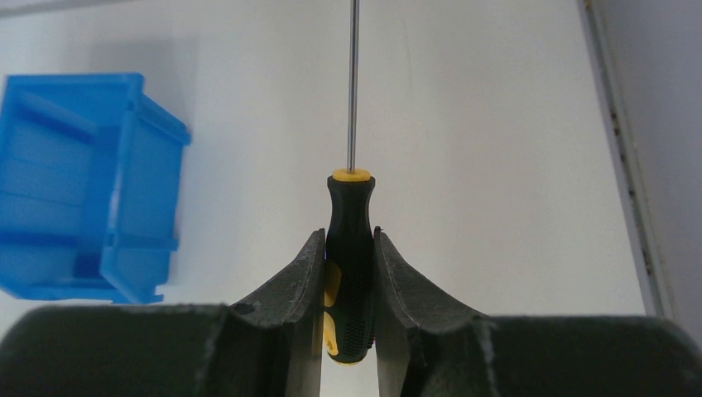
Input: From the camera, how far is the spot at (455, 275) in centimetres? Round it. Just the number.
Output: 41
Input: Seen from the camera, which is farther off, the spot at (637, 309) or the spot at (279, 69)?
Output: spot at (279, 69)
Input: 90 cm: is the spot at (619, 201) farther than that from the camera? Write 1 for yes and 0 for no.
Output: 0
Input: How far does the camera sit from the spot at (105, 187) in centimetres? Round it. Just the number.
Output: 46
Input: How long would a straight line from the spot at (619, 201) to the spot at (455, 275) be in centimetres? Round it. Just the number.
Output: 21
